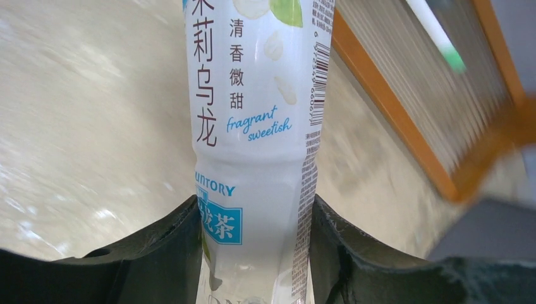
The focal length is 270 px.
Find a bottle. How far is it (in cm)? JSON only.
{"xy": [259, 40], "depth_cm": 8.8}
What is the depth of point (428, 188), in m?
0.368
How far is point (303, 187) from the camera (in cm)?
11.2
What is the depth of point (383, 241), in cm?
35.3
